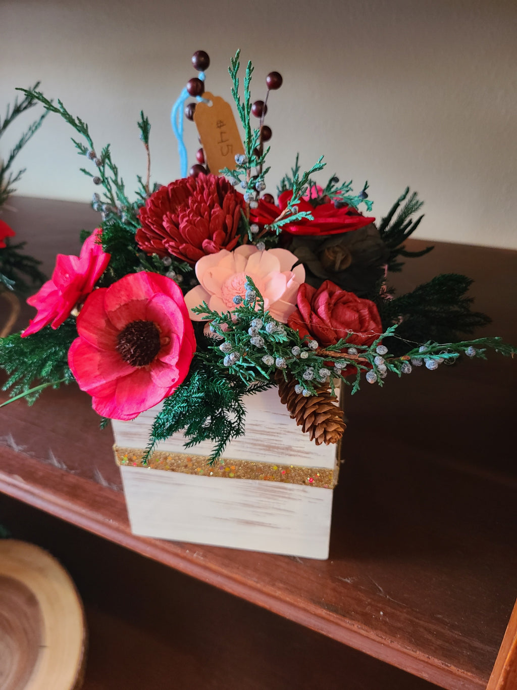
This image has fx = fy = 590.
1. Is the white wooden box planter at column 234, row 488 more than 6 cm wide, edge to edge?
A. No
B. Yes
B
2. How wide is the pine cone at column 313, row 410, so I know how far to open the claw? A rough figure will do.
2 cm
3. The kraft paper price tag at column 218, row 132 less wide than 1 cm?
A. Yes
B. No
B
